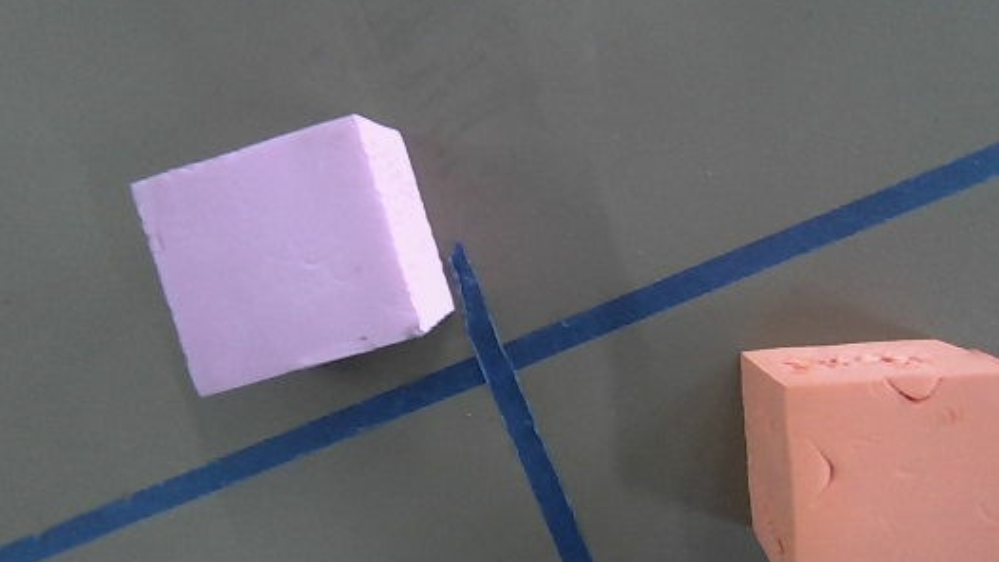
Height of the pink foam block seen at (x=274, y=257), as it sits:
0.059 m
